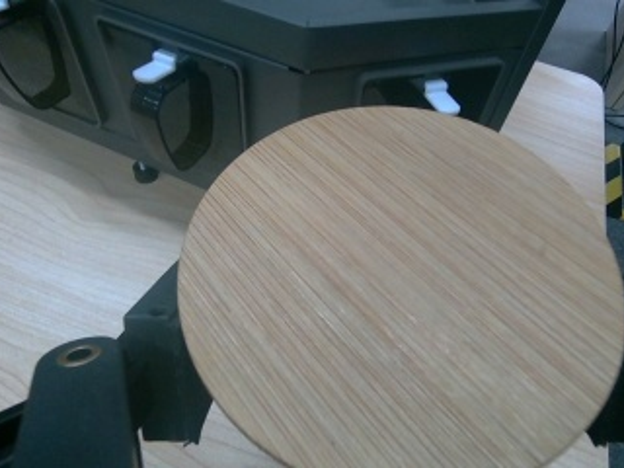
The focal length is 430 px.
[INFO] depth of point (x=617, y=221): 113 cm
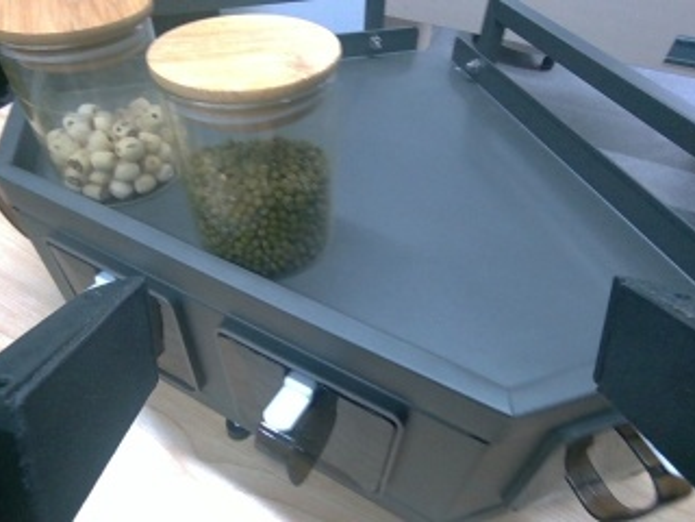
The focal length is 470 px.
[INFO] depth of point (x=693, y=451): 7 cm
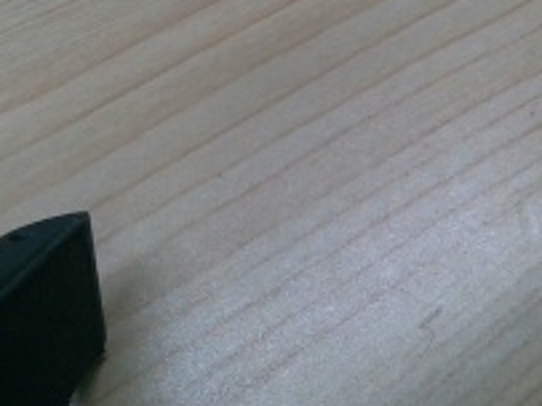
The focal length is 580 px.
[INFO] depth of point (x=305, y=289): 14 cm
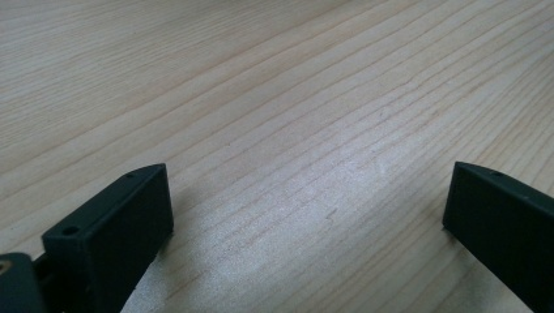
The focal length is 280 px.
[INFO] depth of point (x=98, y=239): 6 cm
